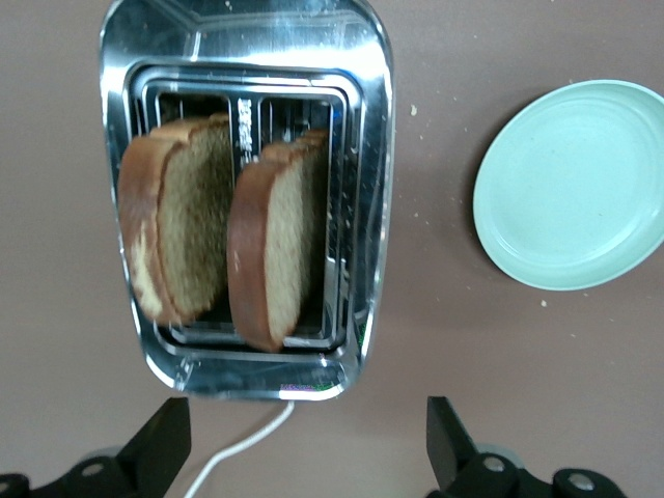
**Question:** Is the separation between the shiny chrome two-slot toaster seen at [292, 66] and the tool tip below 40 cm? True or false?
**Answer:** True.

**Question:** Is the separation between the slice seen at [176, 171] and the tool tip below 30 cm? True or false?
**Answer:** True.

**Question:** Is the separation between the round mint-green plate seen at [568, 201] and the tool tip below 58 cm? True or false?
**Answer:** True.

